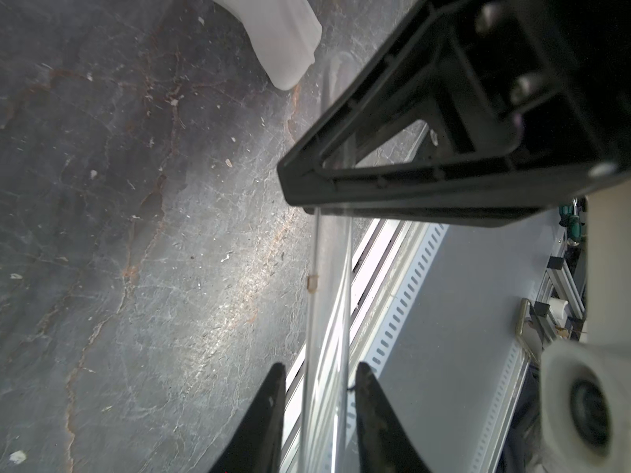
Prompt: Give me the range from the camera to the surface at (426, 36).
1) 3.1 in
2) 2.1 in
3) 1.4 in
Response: 1) 3.1 in

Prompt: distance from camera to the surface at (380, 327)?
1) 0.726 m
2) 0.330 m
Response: 2) 0.330 m

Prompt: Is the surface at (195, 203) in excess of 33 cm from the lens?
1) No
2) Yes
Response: 1) No

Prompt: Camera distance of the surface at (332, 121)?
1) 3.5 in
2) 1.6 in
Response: 1) 3.5 in

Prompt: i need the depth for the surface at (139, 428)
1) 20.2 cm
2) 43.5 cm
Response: 1) 20.2 cm

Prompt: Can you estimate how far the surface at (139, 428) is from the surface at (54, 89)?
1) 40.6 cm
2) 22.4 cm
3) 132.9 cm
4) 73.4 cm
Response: 2) 22.4 cm

